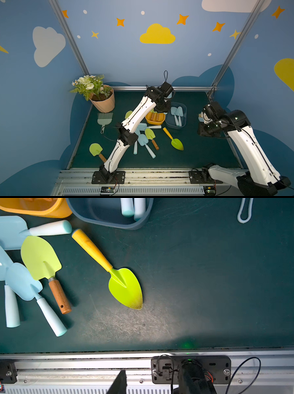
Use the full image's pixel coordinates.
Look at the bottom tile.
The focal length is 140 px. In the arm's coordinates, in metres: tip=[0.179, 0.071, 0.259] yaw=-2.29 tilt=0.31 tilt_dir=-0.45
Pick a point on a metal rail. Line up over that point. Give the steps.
Metal rail: pixel (123, 356)
Going straight down, the gripper lands at: (161, 305)
Gap right in the picture ~ -0.100 m
Gap up in the picture ~ -0.135 m
Picture right, in the arm's axes = (cos(yaw), sin(yaw)) = (cos(-2.29), sin(-2.29)) = (-0.659, -0.752)
Picture up, in the arm's axes = (-sin(yaw), cos(yaw)) = (0.752, -0.659)
Move = gap right * picture right + gap up * picture up = -0.100 * (-0.659, -0.752) + (-0.135) * (0.752, -0.659) = (-0.036, 0.164) m
Goal = tip + move = (0.179, 0.071) + (-0.036, 0.164) = (0.143, 0.235) m
Distance to move = sqrt((-0.036)**2 + 0.164**2) = 0.168 m
Lined up before the move (within 0.02 m)? 0.168 >= 0.02, so no
